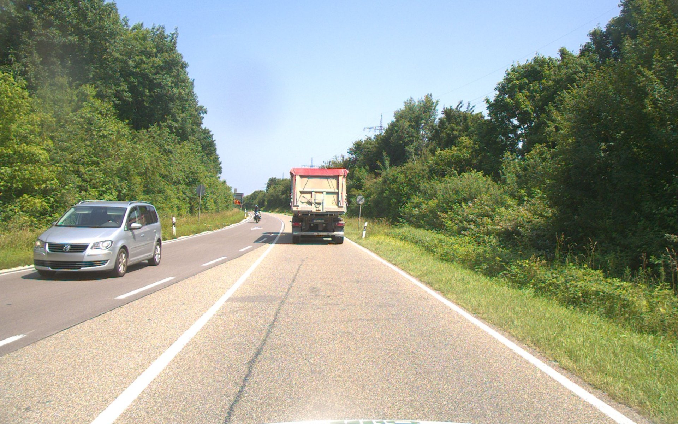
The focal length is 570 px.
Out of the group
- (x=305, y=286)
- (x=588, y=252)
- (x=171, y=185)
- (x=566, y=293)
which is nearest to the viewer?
(x=566, y=293)

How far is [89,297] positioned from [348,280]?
18.0 ft

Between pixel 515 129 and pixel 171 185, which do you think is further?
pixel 171 185

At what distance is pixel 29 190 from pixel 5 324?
58.1ft

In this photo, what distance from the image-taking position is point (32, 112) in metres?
24.5

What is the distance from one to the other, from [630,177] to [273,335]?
1051 cm

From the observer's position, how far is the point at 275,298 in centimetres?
1015

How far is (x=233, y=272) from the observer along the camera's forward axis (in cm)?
1443

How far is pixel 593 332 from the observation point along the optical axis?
695 cm

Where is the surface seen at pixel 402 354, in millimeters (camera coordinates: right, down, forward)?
(648, 1559, 6393)

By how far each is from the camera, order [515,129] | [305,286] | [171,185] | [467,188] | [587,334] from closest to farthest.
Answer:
[587,334], [305,286], [467,188], [515,129], [171,185]

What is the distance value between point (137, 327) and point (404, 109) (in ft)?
238

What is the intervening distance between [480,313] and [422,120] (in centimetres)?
6955

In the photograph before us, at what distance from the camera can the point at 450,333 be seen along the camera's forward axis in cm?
749

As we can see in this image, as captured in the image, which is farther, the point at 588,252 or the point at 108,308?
the point at 588,252

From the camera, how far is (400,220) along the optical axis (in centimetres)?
3821

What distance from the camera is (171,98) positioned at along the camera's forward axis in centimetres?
6045

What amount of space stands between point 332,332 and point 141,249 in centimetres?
816

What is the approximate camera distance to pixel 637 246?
13.4 metres

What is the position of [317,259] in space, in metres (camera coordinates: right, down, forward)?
(-0.86, 1.56, 18.26)

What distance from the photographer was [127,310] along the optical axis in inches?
347

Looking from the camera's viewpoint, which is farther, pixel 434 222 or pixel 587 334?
pixel 434 222

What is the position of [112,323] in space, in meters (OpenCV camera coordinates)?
(-3.18, 1.50, 7.80)
